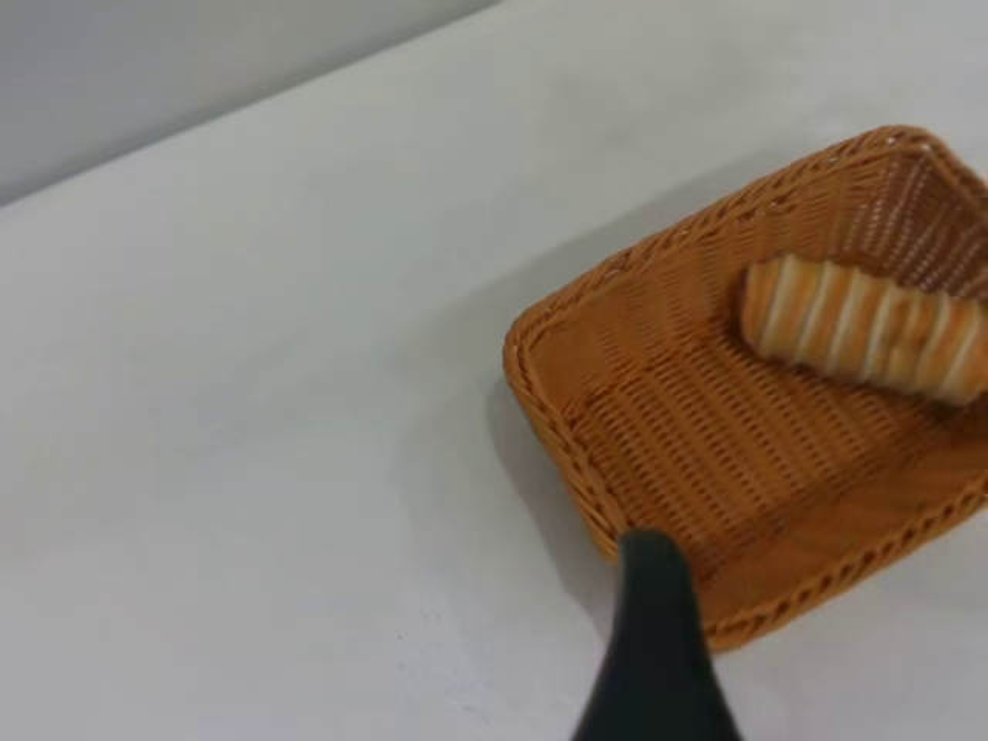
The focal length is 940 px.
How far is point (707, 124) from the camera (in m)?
0.667
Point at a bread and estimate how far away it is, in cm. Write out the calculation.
Pixel: (828, 317)
Opposite edges: (854, 382), (880, 279)
Size in pixels = sqrt((880 - 854)^2 + (382 - 279)^2) = 106 px
Actual size: about 6.0 cm
Distance from the camera = focal length * actual size / size in pixels = 940 * 6.0 / 106 = 53.2 cm
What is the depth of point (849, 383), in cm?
56.8
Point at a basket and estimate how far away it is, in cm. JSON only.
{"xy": [791, 479], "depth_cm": 54.6}
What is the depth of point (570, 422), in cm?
55.8
